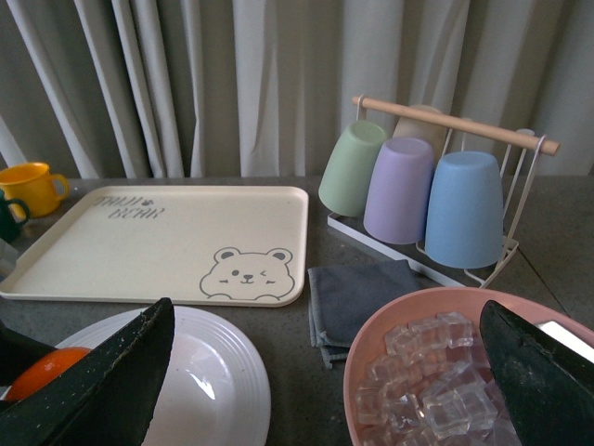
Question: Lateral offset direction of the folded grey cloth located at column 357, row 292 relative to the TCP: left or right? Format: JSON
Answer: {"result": "right"}

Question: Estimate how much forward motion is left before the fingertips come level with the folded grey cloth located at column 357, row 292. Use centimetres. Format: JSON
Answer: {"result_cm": 24.5}

